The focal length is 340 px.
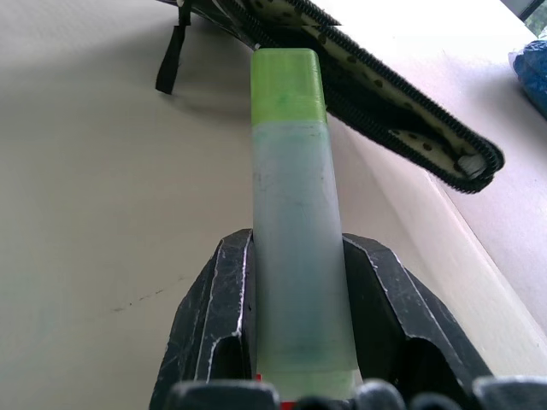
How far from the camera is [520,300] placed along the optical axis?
0.707ft

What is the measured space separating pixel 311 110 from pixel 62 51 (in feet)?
0.576

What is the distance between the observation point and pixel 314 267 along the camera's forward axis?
81 millimetres

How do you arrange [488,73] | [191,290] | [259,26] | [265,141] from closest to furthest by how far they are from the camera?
[191,290] → [265,141] → [259,26] → [488,73]

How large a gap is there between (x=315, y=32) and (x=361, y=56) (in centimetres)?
2.6

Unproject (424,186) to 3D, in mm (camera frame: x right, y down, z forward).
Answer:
(111, -13, 242)

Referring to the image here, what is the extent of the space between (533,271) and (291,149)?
9.33 inches

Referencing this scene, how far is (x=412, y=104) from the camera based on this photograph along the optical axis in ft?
0.472

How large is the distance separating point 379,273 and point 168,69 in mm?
180

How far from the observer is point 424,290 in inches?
2.60

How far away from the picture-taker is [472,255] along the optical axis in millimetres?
222

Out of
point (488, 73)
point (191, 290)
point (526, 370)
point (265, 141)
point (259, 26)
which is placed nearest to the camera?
point (191, 290)

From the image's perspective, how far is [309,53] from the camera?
11.1 centimetres

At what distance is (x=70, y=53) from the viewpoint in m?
0.197

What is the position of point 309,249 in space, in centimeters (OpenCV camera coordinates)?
(1.0, 1.1, 8.3)

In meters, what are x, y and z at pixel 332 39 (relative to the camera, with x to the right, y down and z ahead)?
(0.024, -0.063, 0.127)

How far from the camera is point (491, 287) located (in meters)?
0.213

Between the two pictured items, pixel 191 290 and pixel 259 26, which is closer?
pixel 191 290

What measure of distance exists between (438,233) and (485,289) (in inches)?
1.70

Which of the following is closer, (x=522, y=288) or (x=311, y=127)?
(x=311, y=127)

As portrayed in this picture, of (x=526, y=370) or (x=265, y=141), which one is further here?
(x=526, y=370)

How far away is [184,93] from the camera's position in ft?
0.661
